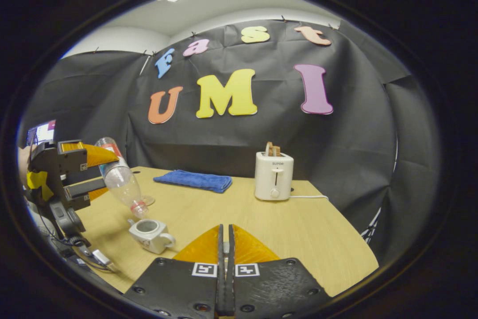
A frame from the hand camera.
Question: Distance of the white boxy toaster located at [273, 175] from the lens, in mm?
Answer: Around 428 mm

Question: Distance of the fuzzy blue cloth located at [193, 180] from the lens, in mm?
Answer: Around 616 mm

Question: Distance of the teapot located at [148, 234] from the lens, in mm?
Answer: Around 176 mm

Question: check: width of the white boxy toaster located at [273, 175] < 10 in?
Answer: Yes

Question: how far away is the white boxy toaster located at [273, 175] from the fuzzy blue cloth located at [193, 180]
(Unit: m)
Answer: Around 0.359 m

